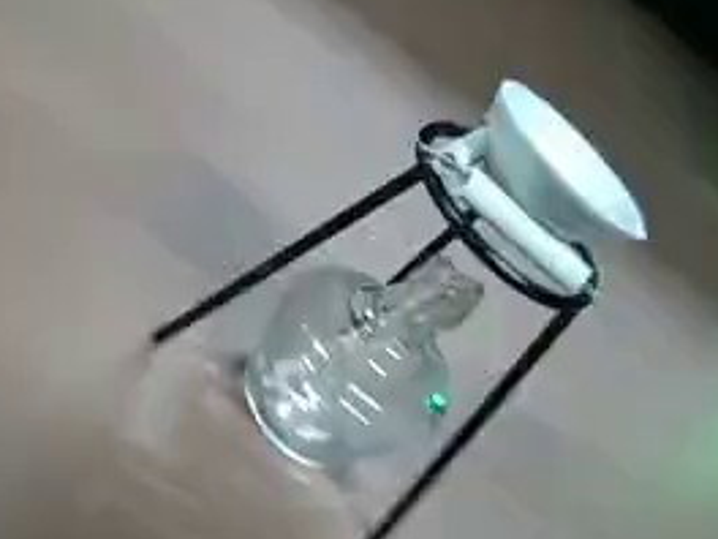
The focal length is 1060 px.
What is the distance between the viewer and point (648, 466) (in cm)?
62.9

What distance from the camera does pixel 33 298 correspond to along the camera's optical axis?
37.2cm

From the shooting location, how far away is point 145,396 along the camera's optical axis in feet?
1.248

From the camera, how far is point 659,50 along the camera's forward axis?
1.412 meters

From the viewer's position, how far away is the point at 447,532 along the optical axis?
1.497ft

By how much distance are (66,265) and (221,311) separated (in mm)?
75

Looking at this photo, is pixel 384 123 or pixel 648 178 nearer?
pixel 384 123

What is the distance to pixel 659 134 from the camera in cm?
113.1

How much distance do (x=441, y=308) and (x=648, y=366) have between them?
366mm

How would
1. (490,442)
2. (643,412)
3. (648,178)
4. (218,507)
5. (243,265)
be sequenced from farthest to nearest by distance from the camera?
1. (648,178)
2. (643,412)
3. (490,442)
4. (243,265)
5. (218,507)

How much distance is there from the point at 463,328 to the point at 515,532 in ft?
0.414

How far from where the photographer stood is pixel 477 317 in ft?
1.983

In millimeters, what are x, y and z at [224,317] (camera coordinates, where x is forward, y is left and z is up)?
(442, 57, -20)

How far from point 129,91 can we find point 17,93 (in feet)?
0.239

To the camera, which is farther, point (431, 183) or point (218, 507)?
point (218, 507)

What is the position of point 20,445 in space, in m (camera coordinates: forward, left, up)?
(0.327, 0.108, -0.056)

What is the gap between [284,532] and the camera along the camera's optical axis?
1.266 ft

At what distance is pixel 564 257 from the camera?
34.8 cm

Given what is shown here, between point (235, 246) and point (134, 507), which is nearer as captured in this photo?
point (134, 507)

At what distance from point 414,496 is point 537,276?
141 millimetres

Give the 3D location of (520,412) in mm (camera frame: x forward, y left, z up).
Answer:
(568, -81, -74)

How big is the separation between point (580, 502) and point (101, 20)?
34.3 centimetres

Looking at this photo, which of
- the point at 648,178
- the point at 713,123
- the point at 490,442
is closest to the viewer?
the point at 490,442
